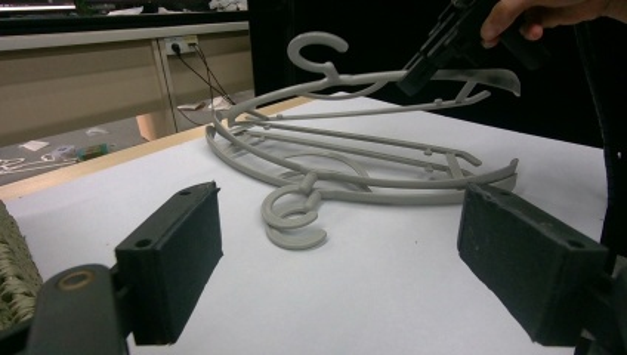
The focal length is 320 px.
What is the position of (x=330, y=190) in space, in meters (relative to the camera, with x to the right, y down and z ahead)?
(0.019, 0.014, 0.362)

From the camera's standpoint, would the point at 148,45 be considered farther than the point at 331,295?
Yes

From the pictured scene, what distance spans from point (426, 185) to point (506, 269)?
0.939 ft

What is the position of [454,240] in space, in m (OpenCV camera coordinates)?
(0.136, 0.061, 0.308)

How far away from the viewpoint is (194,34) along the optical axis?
5.141 ft

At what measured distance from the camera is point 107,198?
0.36 meters

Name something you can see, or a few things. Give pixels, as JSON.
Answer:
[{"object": "top hanger", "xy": [370, 79]}]

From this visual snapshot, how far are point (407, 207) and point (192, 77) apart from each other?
5.263 ft

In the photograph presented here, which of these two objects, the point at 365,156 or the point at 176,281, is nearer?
the point at 176,281

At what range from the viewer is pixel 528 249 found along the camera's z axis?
0.239 ft

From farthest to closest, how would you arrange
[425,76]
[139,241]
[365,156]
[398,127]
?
[398,127]
[365,156]
[425,76]
[139,241]

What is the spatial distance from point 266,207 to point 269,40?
1.31 metres

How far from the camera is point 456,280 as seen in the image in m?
0.27

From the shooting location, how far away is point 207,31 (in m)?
1.58

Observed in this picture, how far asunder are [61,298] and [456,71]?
379mm

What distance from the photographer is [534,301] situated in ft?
0.23

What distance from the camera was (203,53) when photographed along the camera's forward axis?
1648 mm

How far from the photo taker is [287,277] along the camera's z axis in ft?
0.88
